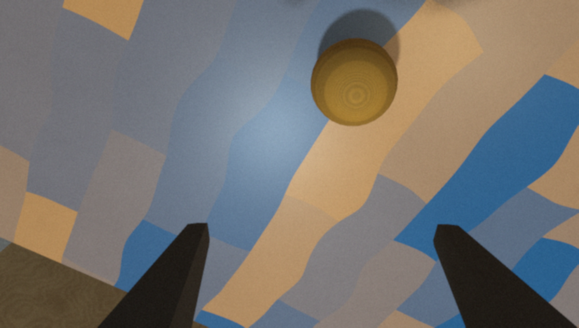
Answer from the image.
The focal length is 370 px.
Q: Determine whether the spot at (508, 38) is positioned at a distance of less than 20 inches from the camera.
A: yes
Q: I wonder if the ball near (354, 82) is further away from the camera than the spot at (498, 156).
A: no
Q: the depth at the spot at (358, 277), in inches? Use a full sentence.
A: The spot at (358, 277) lies at roughly 10.5 inches from the camera.
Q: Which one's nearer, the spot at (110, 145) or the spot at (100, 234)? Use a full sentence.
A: Looking at the spot at (110, 145) and the spot at (100, 234), what sits nearer the lens is the spot at (110, 145).
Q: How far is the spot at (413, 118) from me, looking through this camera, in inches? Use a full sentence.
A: The spot at (413, 118) has a depth from the camera of 8.2 inches.
